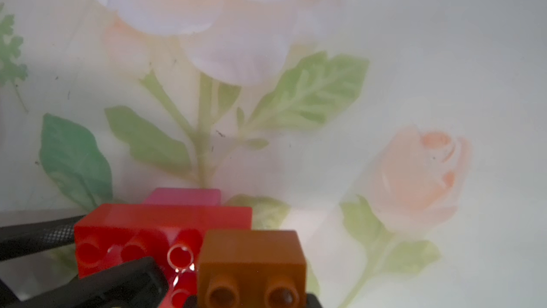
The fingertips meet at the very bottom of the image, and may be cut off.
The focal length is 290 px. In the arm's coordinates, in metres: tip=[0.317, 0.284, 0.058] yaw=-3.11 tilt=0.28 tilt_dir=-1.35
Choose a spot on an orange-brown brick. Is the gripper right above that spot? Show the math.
Orange-brown brick: at (253, 263)
Spot straight below the gripper: (251, 305)
Offset right in the image ≈ 0.001 m
Offset up in the image ≈ 0.020 m
Image right, in the arm's axes = (cos(yaw), sin(yaw)) = (cos(-3.11), sin(-3.11)) = (-1.000, -0.032)
Image up, in the arm's axes = (-sin(yaw), cos(yaw)) = (0.032, -1.000)
Move = offset right · image right + offset up · image up = 0.001 · (-1.000, -0.032) + 0.020 · (0.032, -1.000) = (0.000, -0.020) m
New position = tip + move = (0.317, 0.284) + (0.000, -0.020) = (0.317, 0.264) m
Length of the move = √(0.000² + (-0.020)²) = 0.02000 m
Lined up (within 0.02 m)? 0.02000 ≥ 0.02, so no
